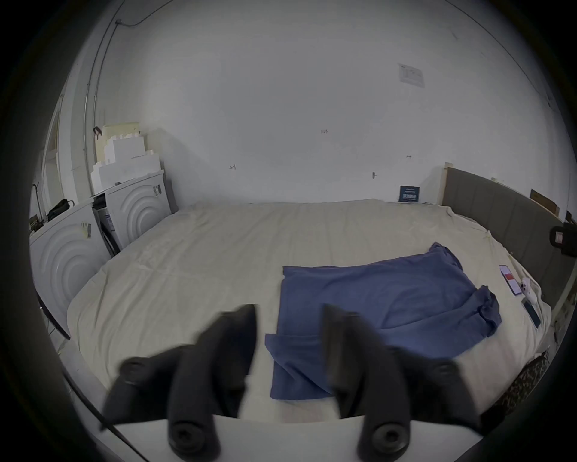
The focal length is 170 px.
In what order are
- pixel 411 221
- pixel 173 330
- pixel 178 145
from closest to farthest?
pixel 173 330 → pixel 411 221 → pixel 178 145

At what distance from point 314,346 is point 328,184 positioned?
1002mm

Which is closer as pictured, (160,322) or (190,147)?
(160,322)

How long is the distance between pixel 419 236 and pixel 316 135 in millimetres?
827

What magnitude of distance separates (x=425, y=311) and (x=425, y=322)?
0.033 meters

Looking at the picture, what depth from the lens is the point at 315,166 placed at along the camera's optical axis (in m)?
1.056

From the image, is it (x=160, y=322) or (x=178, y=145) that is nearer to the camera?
(x=160, y=322)

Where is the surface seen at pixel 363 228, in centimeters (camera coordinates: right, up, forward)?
(32.2, 1.3, 69.5)

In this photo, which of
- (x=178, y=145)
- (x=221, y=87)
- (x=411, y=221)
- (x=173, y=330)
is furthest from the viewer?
(x=178, y=145)

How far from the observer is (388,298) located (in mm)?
353

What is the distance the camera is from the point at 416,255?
456mm

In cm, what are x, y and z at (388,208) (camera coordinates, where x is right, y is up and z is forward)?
(59.3, 13.5, 90.1)

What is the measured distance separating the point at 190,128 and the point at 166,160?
0.373 m

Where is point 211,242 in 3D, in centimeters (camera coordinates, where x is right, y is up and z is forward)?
(-32.3, -4.5, 65.8)

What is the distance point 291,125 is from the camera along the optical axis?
0.951m

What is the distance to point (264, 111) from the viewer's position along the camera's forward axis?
3.027 ft

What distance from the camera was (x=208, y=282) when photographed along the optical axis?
446 millimetres

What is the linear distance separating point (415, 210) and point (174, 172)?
1805 mm

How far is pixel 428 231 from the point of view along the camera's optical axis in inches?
24.31

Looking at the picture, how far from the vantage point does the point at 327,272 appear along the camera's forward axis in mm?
456

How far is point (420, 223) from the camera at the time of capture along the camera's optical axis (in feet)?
2.270

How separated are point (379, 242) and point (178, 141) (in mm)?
1521

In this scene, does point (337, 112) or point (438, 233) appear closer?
point (438, 233)
